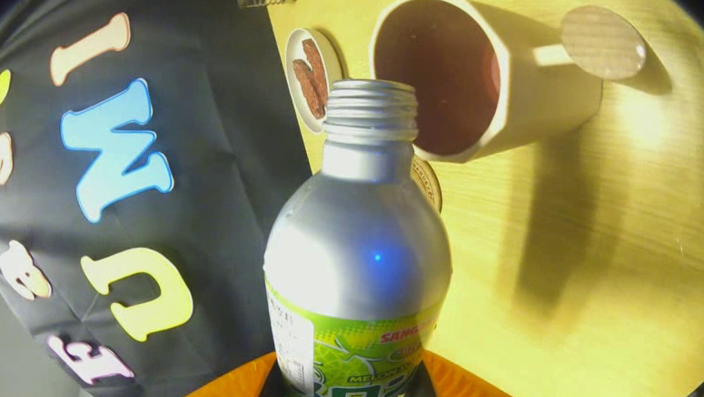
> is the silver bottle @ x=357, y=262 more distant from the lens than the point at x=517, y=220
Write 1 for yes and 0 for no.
0
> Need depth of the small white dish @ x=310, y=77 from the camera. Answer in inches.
18.6 in
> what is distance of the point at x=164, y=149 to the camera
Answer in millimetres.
645 mm
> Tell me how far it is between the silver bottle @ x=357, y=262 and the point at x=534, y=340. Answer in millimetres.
260 mm
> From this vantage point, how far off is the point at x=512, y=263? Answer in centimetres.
23.1 cm
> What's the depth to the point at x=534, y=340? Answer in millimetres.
215 mm
